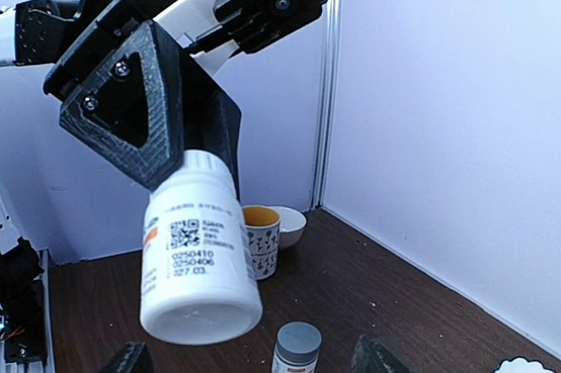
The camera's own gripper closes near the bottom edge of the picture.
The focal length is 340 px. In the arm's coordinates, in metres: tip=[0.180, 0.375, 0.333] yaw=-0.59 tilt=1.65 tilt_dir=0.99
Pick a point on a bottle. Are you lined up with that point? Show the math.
Bottle: pixel (199, 296)
Where the gripper would land if lowered straight down: (252, 360)
Error right in the image ≈ -0.014 m
Error up in the image ≈ -0.004 m
Image right, in the arm's axes = (cos(yaw), sin(yaw)) = (cos(-0.59), sin(-0.59)) = (0.831, -0.556)
Image up, in the arm's axes = (-sin(yaw), cos(yaw)) = (0.556, 0.831)
Move = error right × image right + error up × image up = -0.014 × (0.831, -0.556) + (-0.004) × (0.556, 0.831) = (-0.014, 0.004) m
Target = tip + move = (0.180, 0.375) + (-0.014, 0.004) = (0.166, 0.379) m
Distance to move = √((-0.014)² + 0.004²) = 0.015 m
Lined up (within 0.02 m)? 0.015 < 0.02, so yes
